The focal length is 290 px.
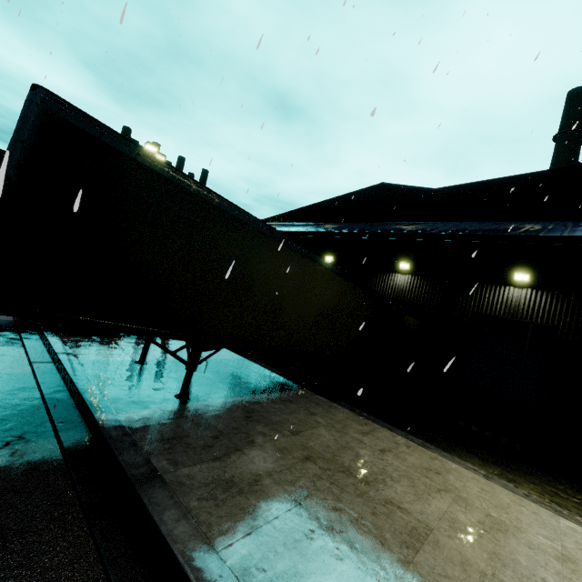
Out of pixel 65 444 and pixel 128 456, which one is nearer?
pixel 128 456

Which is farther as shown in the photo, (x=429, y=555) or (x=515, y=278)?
(x=515, y=278)

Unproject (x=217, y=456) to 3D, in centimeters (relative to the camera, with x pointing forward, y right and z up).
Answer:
(425, -107, -241)

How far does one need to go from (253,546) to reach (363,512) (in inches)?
63.2

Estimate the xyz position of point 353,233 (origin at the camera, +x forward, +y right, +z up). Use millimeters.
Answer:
(11070, 2370, 2197)

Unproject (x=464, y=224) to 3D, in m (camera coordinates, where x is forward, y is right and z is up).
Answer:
(12.64, 7.53, 2.90)

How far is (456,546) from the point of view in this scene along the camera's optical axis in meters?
3.54

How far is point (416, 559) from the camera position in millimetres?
3199

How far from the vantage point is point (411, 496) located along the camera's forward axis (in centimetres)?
436

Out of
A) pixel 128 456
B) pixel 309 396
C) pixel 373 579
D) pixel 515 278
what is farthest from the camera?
pixel 515 278

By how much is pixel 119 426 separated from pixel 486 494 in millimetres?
6061

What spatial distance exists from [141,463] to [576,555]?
19.2 ft

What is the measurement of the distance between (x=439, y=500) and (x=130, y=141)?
7174 millimetres

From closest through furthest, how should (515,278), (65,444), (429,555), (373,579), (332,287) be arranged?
(373,579)
(429,555)
(65,444)
(332,287)
(515,278)

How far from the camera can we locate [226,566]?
2602 mm

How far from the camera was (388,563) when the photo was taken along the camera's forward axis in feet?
10.1

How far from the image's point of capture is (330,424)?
20.8 ft

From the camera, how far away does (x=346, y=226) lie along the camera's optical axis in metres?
14.5

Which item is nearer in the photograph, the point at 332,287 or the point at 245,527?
the point at 245,527

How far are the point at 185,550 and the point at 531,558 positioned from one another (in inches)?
165

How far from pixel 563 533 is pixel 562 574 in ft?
3.77

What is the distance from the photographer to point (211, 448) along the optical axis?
4.39 meters

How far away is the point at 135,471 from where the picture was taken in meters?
3.52
